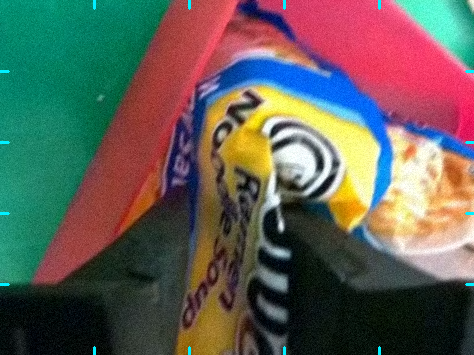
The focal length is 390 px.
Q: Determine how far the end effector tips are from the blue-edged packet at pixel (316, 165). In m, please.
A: 0.032
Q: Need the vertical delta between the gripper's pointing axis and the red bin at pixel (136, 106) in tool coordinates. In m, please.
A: up by 0.019
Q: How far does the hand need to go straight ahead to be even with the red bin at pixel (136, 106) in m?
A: 0.035
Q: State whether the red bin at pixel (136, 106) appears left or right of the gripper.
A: left
